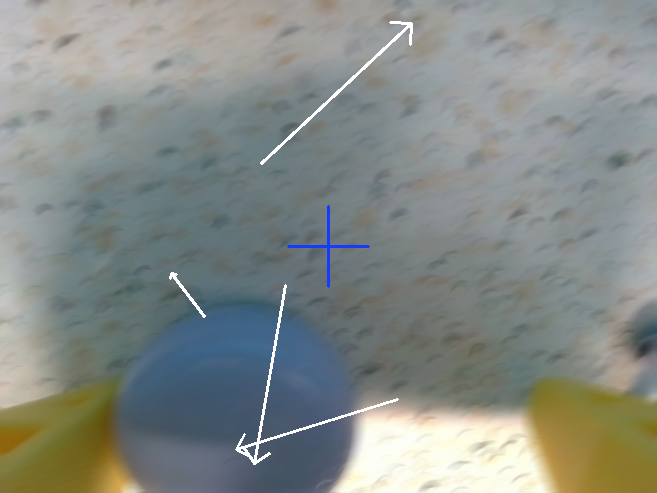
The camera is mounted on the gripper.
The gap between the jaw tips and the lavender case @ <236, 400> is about 2.5 cm.
